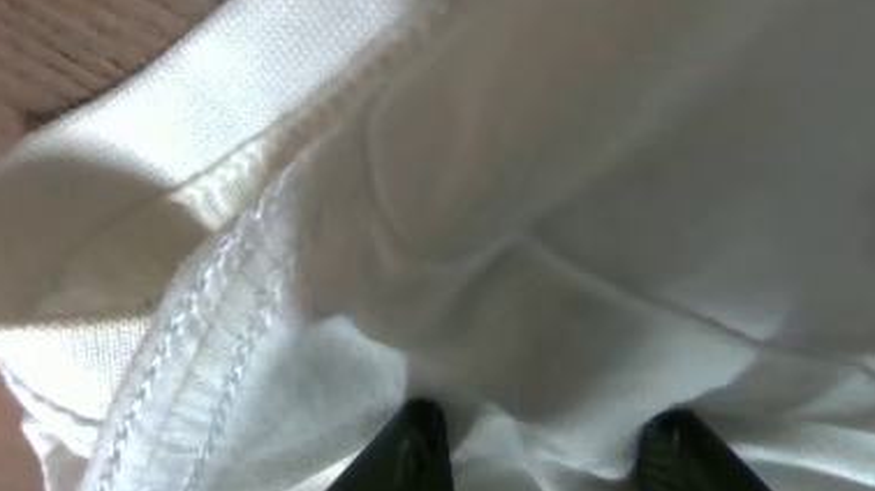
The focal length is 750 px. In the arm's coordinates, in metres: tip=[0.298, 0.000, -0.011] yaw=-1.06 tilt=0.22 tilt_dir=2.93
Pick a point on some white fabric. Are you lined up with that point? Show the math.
White fabric: pixel (730, 98)
Going straight down, the gripper lands at: (541, 438)
Error right in the picture ≈ 0.017 m
Error up in the picture ≈ 0.050 m
Picture right, in the arm's axes = (cos(yaw), sin(yaw)) = (cos(-1.06), sin(-1.06)) = (0.489, -0.872)
Picture up, in the arm's axes = (-sin(yaw), cos(yaw)) = (0.872, 0.489)
Move = error right × picture right + error up × picture up = 0.017 × (0.489, -0.872) + 0.050 × (0.872, 0.489) = (0.052, 0.010) m
Goal = tip + move = (0.298, 0.000) + (0.052, 0.010) = (0.350, 0.010) m
Distance to move = √(0.052² + 0.010²) = 0.053 m
Lined up (within 0.02 m)? 0.053 ≥ 0.02, so no
